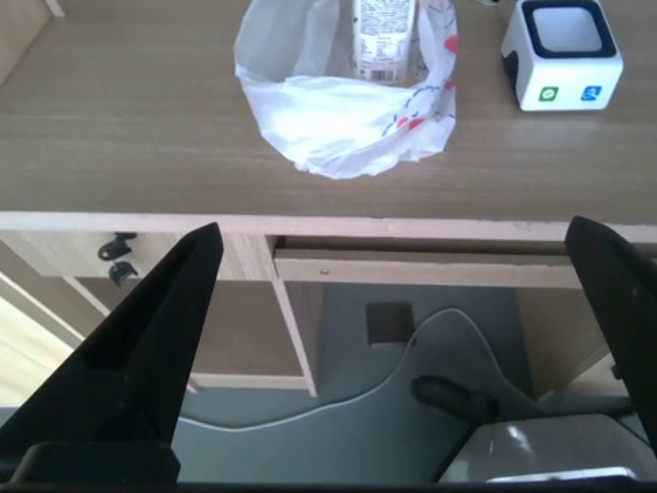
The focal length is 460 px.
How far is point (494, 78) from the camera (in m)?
0.524
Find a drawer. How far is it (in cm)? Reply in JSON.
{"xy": [59, 252], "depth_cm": 49.6}
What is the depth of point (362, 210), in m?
0.414
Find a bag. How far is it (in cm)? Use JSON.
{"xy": [345, 125], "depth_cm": 39.0}
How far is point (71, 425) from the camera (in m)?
0.072
